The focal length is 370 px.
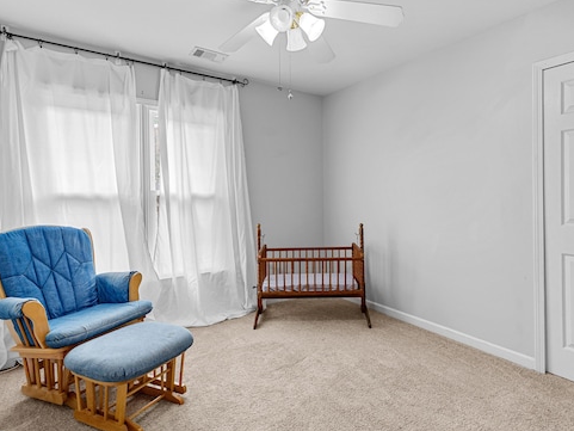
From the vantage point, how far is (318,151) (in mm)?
4461

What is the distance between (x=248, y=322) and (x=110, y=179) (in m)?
1.77

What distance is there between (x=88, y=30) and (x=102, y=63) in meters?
0.33

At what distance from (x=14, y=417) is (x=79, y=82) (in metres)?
2.34

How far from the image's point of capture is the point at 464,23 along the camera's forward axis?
8.23 feet

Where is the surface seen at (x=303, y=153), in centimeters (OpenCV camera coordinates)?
(21, -75, 436)

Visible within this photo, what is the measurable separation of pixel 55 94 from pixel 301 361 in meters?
2.75

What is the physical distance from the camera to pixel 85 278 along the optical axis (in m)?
2.56

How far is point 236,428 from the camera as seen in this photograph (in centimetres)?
193

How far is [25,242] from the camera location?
2.36 metres

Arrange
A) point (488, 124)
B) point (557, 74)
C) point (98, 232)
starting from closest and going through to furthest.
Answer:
1. point (557, 74)
2. point (488, 124)
3. point (98, 232)

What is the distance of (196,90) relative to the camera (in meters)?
3.60

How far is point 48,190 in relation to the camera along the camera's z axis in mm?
2889

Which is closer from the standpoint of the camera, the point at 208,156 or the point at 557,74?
the point at 557,74

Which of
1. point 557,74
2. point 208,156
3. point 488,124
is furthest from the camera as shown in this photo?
point 208,156

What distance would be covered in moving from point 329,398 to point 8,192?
2581 mm

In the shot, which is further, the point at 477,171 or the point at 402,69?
the point at 402,69

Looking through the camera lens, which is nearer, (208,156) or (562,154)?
(562,154)

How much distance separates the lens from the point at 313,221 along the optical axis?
448cm

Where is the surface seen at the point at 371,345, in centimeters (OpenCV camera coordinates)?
(68, 103, 290)

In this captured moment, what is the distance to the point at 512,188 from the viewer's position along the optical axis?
251 cm

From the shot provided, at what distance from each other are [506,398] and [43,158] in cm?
353

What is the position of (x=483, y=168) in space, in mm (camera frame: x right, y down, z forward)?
(1513, -357, 2686)
